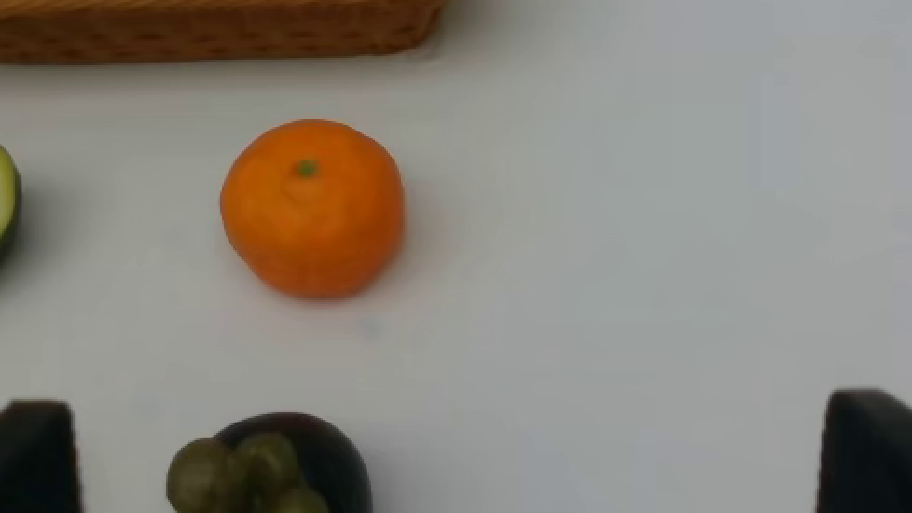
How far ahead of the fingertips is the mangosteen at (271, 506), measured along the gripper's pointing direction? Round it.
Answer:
18 centimeters
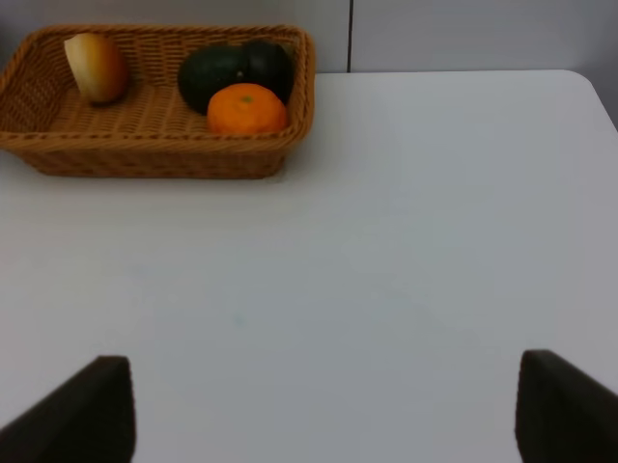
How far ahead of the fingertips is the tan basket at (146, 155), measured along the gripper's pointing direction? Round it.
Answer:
41 centimeters
